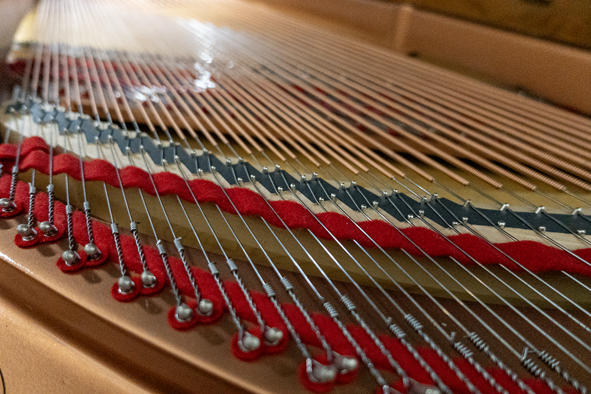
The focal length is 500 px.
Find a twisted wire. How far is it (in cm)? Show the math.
Location: (380, 347)
Edges: (347, 303), (408, 386)
Span in the image = sqrt((408 - 347)^2 + (386 - 303)^2) = 103 px
Physical span: about 4.5 cm
Distance from the camera = focal length * physical span / span in the image = 500 * 4.5 / 103 = 21.8 cm
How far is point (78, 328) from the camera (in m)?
0.24
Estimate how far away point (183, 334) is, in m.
0.22
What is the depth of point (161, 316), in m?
0.23
